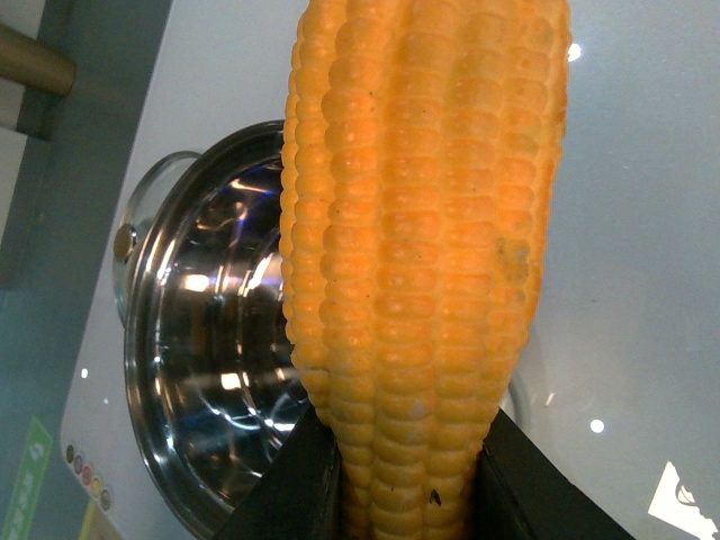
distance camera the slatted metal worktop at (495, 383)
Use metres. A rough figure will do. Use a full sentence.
I don't see the slatted metal worktop anywhere in the frame.
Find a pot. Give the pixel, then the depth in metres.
(192, 338), 0.32 metres
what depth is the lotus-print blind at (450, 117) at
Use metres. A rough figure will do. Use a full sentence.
I don't see the lotus-print blind anywhere in the frame.
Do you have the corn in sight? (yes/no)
yes
